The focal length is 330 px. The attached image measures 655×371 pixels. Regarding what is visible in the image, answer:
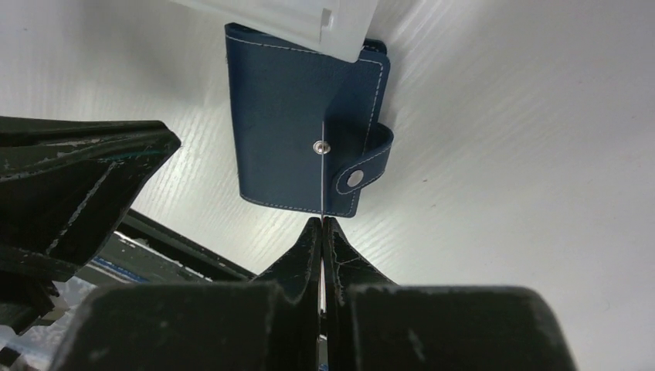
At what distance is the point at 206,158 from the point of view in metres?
0.221

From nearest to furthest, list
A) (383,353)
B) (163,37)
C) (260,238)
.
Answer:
(383,353)
(163,37)
(260,238)

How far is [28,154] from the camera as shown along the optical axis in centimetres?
12.6

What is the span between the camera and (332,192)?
0.194 m

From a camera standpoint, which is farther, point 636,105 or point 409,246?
point 409,246

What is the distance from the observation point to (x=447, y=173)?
194 mm

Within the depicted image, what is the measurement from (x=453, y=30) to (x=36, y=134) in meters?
0.182

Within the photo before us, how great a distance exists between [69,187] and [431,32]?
174mm

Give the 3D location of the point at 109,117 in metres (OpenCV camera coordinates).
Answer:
(-0.140, -0.045, 0.214)

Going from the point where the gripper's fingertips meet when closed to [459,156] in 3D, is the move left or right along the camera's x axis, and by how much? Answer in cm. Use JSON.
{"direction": "right", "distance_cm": 7.7}

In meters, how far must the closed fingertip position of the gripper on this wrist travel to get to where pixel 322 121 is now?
0.052

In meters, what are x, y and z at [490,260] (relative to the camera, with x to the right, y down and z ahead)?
(0.116, 0.051, 0.233)

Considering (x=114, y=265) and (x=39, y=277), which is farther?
(x=114, y=265)

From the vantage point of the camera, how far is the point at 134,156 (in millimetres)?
165

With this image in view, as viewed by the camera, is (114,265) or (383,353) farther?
(114,265)

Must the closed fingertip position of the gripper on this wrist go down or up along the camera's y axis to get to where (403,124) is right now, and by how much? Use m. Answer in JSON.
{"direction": "up", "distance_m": 0.051}

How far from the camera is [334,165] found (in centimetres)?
18.2

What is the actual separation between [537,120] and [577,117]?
0.67 inches

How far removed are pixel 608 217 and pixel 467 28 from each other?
0.143 m

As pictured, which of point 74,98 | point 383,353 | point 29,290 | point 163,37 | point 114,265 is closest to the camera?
point 383,353

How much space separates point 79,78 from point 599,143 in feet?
0.955

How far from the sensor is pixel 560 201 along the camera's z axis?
7.58 inches

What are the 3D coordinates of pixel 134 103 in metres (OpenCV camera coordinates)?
(-0.118, -0.051, 0.204)

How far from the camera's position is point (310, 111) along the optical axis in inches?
6.45

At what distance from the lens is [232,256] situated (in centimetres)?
28.8

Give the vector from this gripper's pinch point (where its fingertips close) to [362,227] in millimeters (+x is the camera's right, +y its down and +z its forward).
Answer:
(27, 12, 86)

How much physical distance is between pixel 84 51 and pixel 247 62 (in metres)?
0.107
